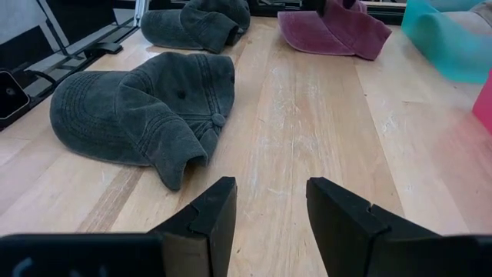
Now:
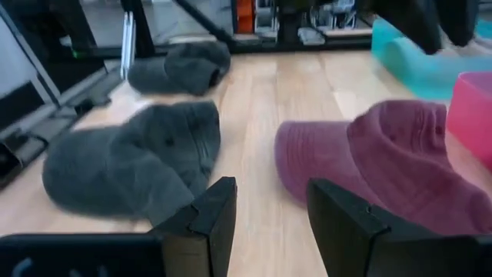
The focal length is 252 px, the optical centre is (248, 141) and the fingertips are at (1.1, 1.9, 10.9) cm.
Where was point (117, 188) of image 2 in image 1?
[125, 133]
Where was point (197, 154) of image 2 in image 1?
[209, 109]
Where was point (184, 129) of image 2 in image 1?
[197, 82]
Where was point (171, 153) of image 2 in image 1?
[182, 105]
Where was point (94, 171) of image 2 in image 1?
[103, 114]
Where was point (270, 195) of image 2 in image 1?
[281, 157]
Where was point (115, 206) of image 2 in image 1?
[123, 151]
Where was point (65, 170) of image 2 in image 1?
[73, 110]
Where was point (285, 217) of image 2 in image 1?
[295, 181]
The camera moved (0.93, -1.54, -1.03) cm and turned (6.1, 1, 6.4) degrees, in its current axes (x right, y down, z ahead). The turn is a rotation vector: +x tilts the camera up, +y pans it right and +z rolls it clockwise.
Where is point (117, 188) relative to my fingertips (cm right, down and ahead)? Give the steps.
Same point in image 1: (125, 133)
Lens distortion: small
Without the rotation = (125, 133) rotated by (-6.1, -1, -6.4) degrees = (120, 174)
Shift in y = 174 - 188 = -14 px
Pixels from centre = 174 - 141 = 33 px
Depth = (focal length * move down - pixels from centre * move ahead) / shift = (252 * (-1.54) - 33 * (-1.03)) / (-14) = (-388.08 - (-33.99)) / (-14) = -354.09 / (-14) = 25.3 cm
Right of the camera: about -13.3 cm
Down from the camera: about 4.8 cm
Offset = (right, down, depth) - fingertips = (-13.3, 4.8, 25.3) - (1.1, 1.9, 10.9) = (-14.4, 2.9, 14.4) cm
Is that point where the fingertips would close? no
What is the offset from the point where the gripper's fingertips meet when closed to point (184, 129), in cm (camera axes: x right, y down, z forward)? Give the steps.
Same point in image 1: (197, 82)
Lens distortion: small
Without the rotation = (197, 82) rotated by (-6.1, -1, -6.4) degrees = (189, 116)
Shift in y = 116 - 129 = -13 px
Pixels from centre = 116 - 141 = -25 px
Depth = (focal length * move down - pixels from centre * move ahead) / shift = (252 * (-1.54) - (-25) * (-1.03)) / (-13) = (-388.08 - 25.75) / (-13) = -413.83 / (-13) = 31.8 cm
Right of the camera = (x - centre x) * depth / focal length = (184 - 248) * 31.8 / 252 = -8.1 cm
Down from the camera = (y - centre y) * depth / focal length = (129 - 141) * 31.8 / 252 = -1.5 cm
Offset = (right, down, depth) - fingertips = (-8.1, -1.5, 31.8) - (1.1, 1.9, 10.9) = (-9.2, -3.4, 20.9) cm
Is that point where the fingertips would close? no
